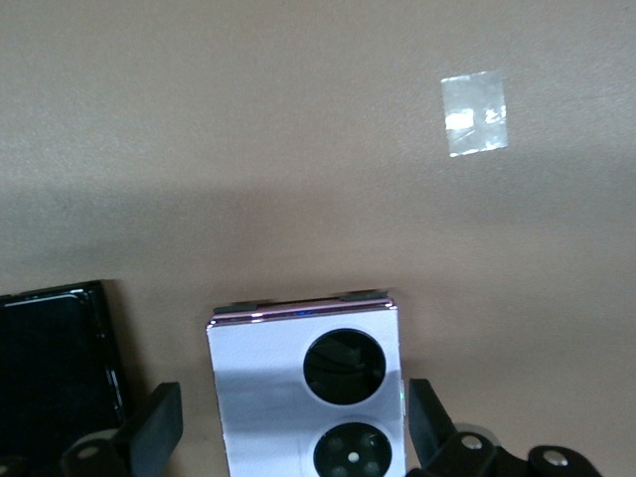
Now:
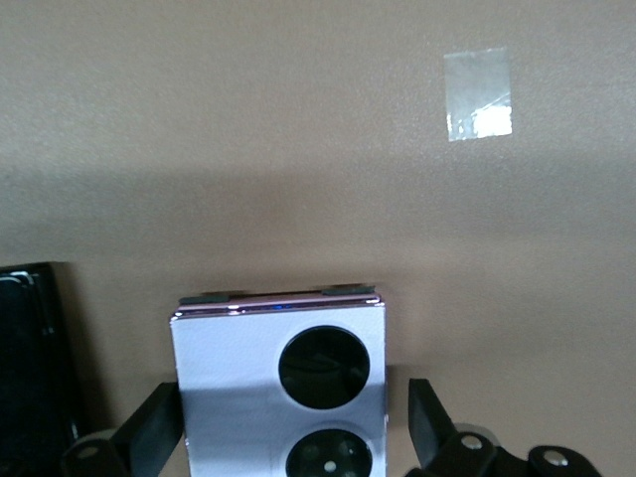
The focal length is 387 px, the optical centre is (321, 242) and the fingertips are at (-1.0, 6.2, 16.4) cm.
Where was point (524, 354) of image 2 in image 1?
[532, 350]
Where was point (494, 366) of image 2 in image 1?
[504, 363]
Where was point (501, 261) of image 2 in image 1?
[505, 264]
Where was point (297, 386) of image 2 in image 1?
[320, 384]
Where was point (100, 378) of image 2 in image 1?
[146, 379]
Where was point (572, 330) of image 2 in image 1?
[578, 326]
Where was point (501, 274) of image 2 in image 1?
[506, 276]
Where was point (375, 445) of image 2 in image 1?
[394, 437]
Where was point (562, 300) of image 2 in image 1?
[566, 298]
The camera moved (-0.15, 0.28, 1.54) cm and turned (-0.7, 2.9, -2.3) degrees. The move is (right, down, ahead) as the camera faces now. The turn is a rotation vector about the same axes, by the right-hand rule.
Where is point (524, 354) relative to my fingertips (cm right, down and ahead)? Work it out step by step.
Same point in image 1: (532, 350)
Lens distortion: small
Without the rotation = (532, 350) rotated by (0.7, -2.9, 2.3) degrees = (502, 350)
Parallax in x = 502 - 524 = -22 px
Pixels from centre = 502 - 321 = 181 px
Depth = (focal length * move right - pixels from centre * move ahead) / parallax = (387 * (-0.15) - 181 * 1.54) / (-22) = (-58.05 - 278.74) / (-22) = -336.79 / (-22) = 15.3 cm
Right of the camera = (x - centre x) * depth / focal length = (524 - 321) * 15.3 / 387 = 8.0 cm
Down from the camera = (y - centre y) * depth / focal length = (354 - 242) * 15.3 / 387 = 4.4 cm
From the fingertips = (right, down, depth) - fingertips = (8.0, 4.4, 15.3) - (-1.0, 6.2, 16.4) = (9.0, -1.8, -1.1) cm
Would closing now pinch that exact spot? no
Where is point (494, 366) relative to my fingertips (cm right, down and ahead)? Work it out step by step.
Same point in image 1: (504, 363)
Lens distortion: small
Without the rotation = (504, 363) rotated by (0.7, -2.9, 2.3) degrees = (475, 362)
Parallax in x = 475 - 494 = -19 px
Pixels from centre = 475 - 321 = 154 px
Depth = (focal length * move right - pixels from centre * move ahead) / parallax = (387 * (-0.15) - 154 * 1.54) / (-19) = (-58.05 - 237.16) / (-19) = -295.21 / (-19) = 15.5 cm
Right of the camera = (x - centre x) * depth / focal length = (494 - 321) * 15.5 / 387 = 6.9 cm
Down from the camera = (y - centre y) * depth / focal length = (366 - 242) * 15.5 / 387 = 5.0 cm
From the fingertips = (right, down, depth) - fingertips = (6.9, 5.0, 15.5) - (-1.0, 6.2, 16.4) = (7.9, -1.2, -0.9) cm
Would closing now pinch that exact spot? no
